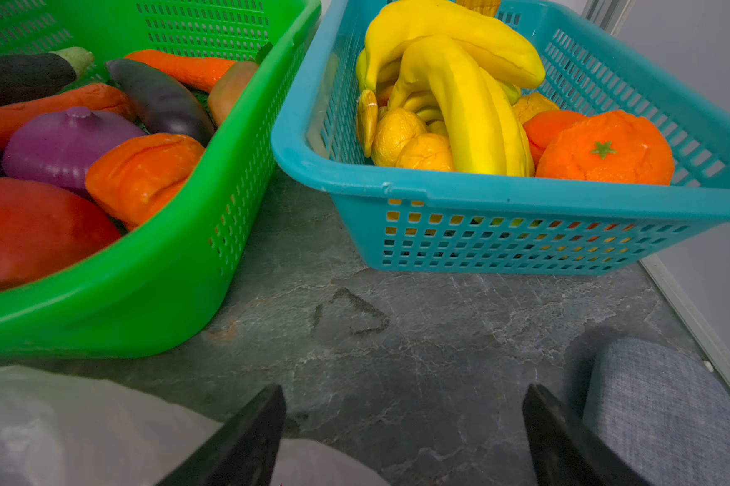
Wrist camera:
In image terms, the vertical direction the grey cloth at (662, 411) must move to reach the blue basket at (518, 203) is up.
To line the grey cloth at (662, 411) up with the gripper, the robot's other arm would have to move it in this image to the left.
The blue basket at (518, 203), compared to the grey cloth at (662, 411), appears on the left side in the image.
